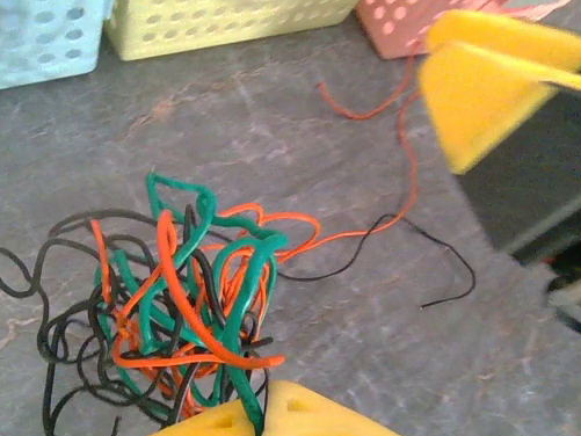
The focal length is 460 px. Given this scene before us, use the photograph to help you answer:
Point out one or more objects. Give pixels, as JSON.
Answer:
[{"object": "cable knot", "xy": [180, 298]}, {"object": "green strand", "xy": [244, 387]}]

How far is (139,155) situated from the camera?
0.265 metres

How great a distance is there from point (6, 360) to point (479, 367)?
28.8 centimetres

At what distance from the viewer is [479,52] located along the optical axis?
0.468 ft

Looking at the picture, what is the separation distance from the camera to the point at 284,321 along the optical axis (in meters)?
0.266

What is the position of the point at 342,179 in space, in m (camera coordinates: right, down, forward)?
(0.036, -0.027, 0.325)

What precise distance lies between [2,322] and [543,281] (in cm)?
37.9

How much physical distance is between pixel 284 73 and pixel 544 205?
235mm

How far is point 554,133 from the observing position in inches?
5.23

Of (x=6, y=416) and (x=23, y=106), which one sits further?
(x=23, y=106)

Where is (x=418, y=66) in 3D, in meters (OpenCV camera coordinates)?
(0.109, -0.130, 0.409)

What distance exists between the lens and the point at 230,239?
0.883ft

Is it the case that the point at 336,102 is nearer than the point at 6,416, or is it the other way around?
the point at 6,416

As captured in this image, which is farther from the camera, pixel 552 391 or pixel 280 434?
pixel 552 391

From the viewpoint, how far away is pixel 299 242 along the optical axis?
290 millimetres

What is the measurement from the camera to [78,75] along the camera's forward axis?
266 millimetres

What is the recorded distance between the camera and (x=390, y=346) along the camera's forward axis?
291mm

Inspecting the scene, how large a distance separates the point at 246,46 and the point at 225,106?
2.24 inches
